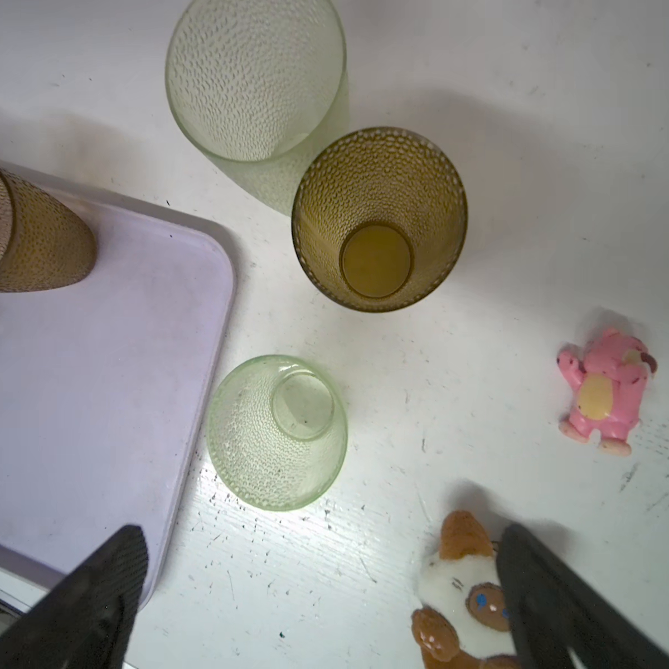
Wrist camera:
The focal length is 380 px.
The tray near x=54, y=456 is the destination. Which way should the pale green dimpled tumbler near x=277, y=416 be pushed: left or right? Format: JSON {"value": "left"}
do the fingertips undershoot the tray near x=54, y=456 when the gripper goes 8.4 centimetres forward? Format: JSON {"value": true}
